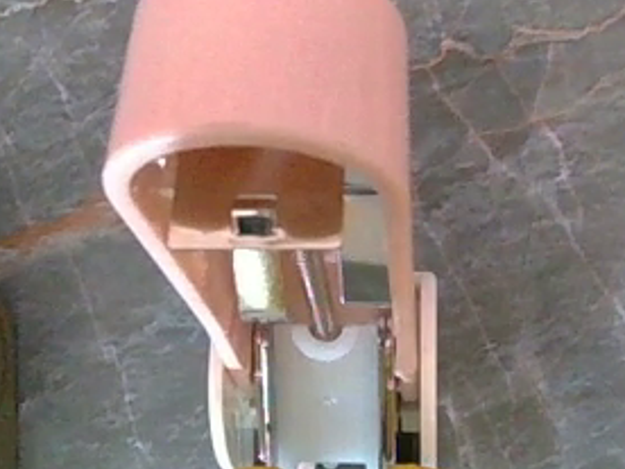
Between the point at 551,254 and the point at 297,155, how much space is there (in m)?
0.068

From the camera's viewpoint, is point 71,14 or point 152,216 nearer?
point 152,216

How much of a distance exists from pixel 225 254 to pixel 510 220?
0.053 meters

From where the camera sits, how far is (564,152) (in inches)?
4.78

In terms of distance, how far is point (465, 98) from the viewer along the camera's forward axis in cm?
12.2

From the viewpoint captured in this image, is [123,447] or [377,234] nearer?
[377,234]

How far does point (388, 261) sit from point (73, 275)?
69 millimetres

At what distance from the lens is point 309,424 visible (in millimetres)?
109

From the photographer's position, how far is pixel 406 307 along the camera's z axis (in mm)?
92

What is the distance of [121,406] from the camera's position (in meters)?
0.135

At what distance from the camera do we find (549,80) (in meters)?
0.120

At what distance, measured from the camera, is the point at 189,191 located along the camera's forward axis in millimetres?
67

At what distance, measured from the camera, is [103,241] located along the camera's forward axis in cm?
13.2

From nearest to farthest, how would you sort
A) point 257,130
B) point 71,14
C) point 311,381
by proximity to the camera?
point 257,130 < point 311,381 < point 71,14

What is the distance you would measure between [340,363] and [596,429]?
0.044m

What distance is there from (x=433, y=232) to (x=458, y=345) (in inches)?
0.66

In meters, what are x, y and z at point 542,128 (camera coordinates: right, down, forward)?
(0.032, -0.015, 0.121)

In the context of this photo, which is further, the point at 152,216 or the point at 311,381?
the point at 311,381

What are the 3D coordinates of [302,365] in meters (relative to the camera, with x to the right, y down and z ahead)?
(-0.001, 0.016, 0.107)

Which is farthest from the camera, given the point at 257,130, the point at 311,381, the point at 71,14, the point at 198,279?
the point at 71,14

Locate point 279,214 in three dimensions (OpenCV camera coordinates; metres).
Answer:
(-0.002, -0.002, 0.067)

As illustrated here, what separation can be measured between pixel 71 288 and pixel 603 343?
0.078 m

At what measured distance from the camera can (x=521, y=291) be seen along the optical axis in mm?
125
